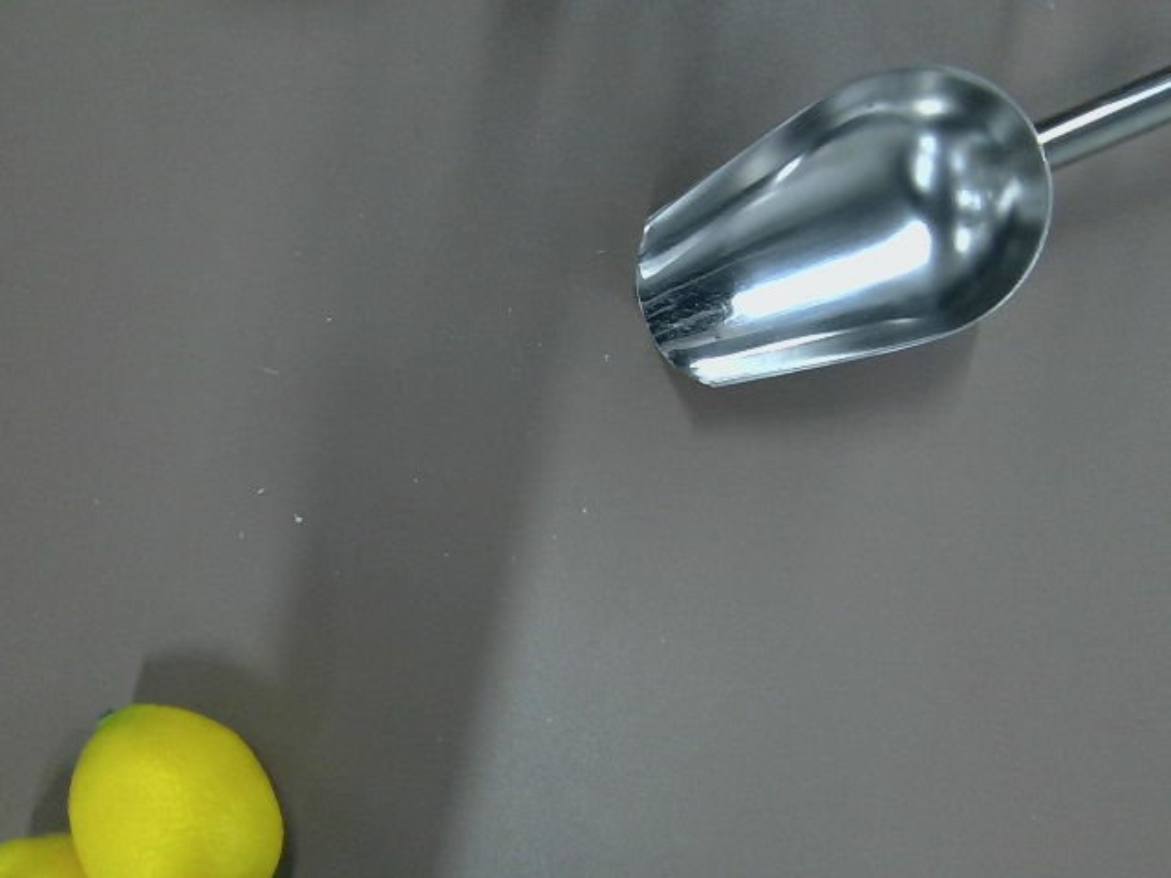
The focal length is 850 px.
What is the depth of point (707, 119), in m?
0.34
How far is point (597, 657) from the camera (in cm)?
34.2
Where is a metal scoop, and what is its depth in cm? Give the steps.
Location: (849, 231)
Endpoints: (874, 76), (945, 338)
Apparent size = √((945 - 874)² + (338 - 76)²) = 271 px
Physical size ≈ 9.7 cm
Distance from the camera = focal length × physical size / apparent size = 850 × 9.7 / 271 = 30.4 cm
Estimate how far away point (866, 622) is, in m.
0.34
